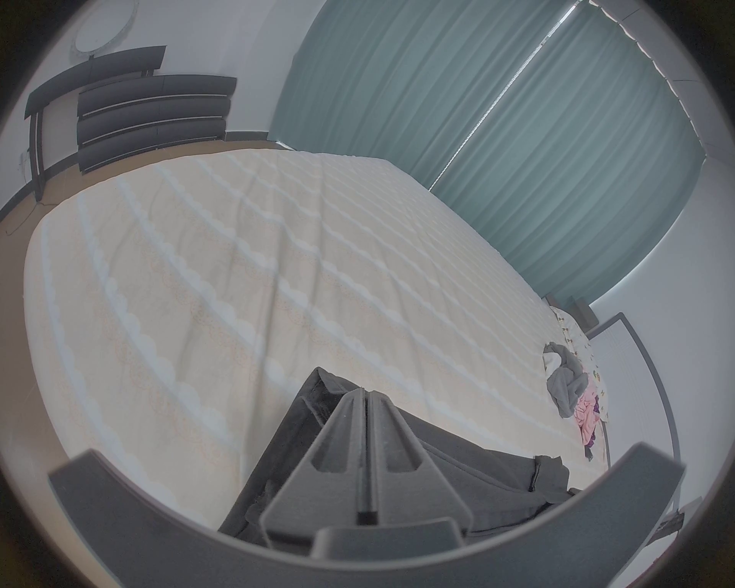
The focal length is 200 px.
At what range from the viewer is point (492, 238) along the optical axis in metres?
1.343

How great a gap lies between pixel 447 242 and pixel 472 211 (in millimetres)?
973

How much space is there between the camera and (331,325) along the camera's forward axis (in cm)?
22.4

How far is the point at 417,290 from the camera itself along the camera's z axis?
1.163ft

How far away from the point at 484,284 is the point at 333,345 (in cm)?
54.8

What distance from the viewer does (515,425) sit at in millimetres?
266

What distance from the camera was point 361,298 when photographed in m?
0.273

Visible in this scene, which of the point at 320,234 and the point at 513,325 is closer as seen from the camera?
the point at 320,234

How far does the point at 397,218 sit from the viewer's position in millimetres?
522

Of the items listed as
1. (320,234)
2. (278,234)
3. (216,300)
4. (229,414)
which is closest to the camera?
(229,414)

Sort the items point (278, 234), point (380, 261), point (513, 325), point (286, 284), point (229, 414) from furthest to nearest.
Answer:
point (513, 325) > point (380, 261) > point (278, 234) > point (286, 284) > point (229, 414)

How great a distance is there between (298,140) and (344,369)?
2.229 m

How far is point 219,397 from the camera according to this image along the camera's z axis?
12.7 centimetres

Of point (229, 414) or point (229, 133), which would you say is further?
point (229, 133)

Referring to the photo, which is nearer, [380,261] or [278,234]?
[278,234]

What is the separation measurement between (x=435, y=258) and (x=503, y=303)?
0.313m

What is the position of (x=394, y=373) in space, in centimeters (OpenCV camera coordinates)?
(3.2, 9.4, 22.6)

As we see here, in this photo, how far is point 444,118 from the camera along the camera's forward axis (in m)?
1.052

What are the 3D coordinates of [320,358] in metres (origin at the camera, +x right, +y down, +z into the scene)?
(-0.047, 0.066, 0.194)

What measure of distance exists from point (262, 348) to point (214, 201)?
0.819 ft

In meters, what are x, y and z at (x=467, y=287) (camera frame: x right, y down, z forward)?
(0.260, -0.018, 0.481)

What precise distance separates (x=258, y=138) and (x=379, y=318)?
238.4 cm

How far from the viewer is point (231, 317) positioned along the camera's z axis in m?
0.170
